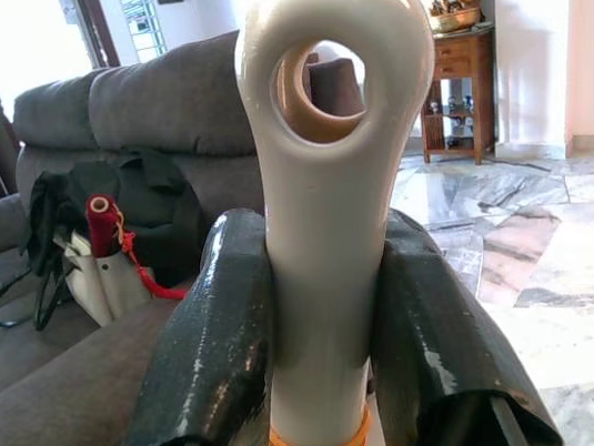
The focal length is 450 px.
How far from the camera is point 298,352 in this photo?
3.21 inches

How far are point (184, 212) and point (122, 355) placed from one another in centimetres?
24.5

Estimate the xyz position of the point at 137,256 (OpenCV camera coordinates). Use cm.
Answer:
(-26.2, 5.5, 73.2)

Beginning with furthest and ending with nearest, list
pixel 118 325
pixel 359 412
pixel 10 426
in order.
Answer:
pixel 118 325 > pixel 10 426 > pixel 359 412

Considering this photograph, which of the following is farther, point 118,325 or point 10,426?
point 118,325

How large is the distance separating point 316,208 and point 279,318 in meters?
0.023

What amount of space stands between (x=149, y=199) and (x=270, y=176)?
75.9 centimetres

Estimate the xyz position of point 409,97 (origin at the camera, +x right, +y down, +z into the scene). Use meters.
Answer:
(0.015, -0.017, 0.061)

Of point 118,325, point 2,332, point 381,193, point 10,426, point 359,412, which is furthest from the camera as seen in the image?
point 2,332

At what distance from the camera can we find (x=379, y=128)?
0.203ft

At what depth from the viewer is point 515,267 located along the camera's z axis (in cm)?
151.6

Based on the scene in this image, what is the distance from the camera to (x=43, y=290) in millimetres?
905

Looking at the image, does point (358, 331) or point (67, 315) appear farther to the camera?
point (67, 315)

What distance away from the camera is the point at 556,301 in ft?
4.364

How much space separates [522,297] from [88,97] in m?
1.359

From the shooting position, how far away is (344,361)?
0.278 feet

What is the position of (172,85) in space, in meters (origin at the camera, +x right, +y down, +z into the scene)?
(-0.236, -0.261, 0.842)

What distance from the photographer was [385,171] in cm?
6.7

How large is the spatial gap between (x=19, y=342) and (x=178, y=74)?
0.605 meters

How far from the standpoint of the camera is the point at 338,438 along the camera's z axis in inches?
3.73

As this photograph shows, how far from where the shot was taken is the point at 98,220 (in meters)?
0.625

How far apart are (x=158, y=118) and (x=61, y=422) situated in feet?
1.864

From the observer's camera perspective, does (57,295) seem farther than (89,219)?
Yes
